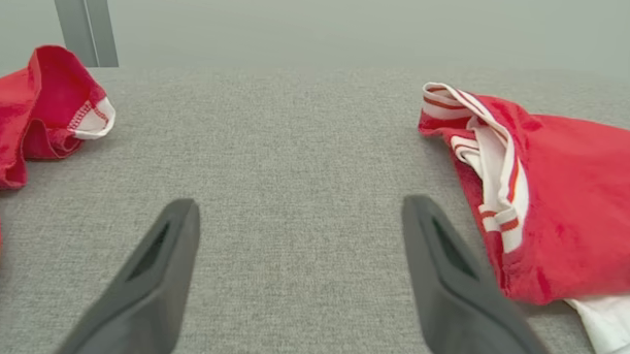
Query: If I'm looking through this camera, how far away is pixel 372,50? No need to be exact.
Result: 75 centimetres
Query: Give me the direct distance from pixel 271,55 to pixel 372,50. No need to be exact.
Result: 15 centimetres
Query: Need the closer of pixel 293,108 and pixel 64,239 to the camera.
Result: pixel 64,239
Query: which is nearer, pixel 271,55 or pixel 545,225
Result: pixel 545,225
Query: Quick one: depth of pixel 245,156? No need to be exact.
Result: 32 centimetres
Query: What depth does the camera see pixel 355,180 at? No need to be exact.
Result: 30 centimetres
